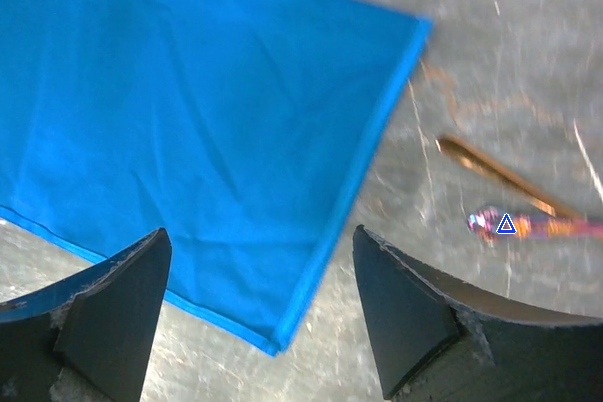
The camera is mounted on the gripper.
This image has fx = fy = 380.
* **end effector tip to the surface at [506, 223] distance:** 16 cm.
